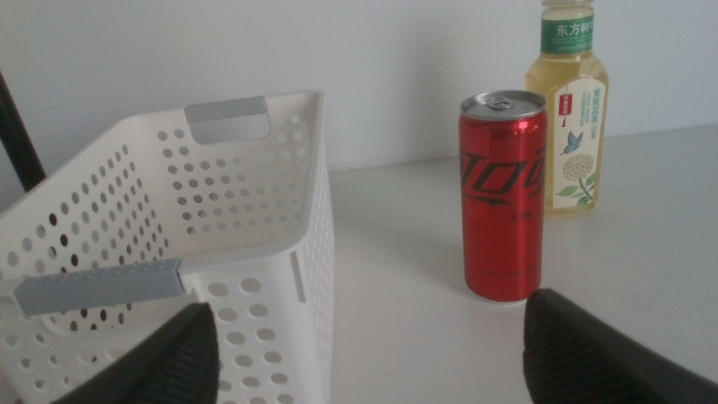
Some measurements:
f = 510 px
Which one is more in the foreground, the can at pixel (504, 195) or the dustbin at pixel (169, 226)?

The can is the nearer one.

Of the surface at (215, 365) and the surface at (615, 170), which has the smaller depth?

It looks like the surface at (215, 365) is nearer.

Of the surface at (476, 18) and the surface at (129, 367), which lies nearer to the camera?

Should be the surface at (129, 367).

Between the surface at (258, 355) and the surface at (195, 247), which is at greater depth?

The surface at (195, 247) is farther.

What is the distance between the camera and the surface at (48, 76)? Round it.

22 in or so.

Find the distance between the surface at (258, 355) and the surface at (215, 365). Round it.

That's roughly 6 in.

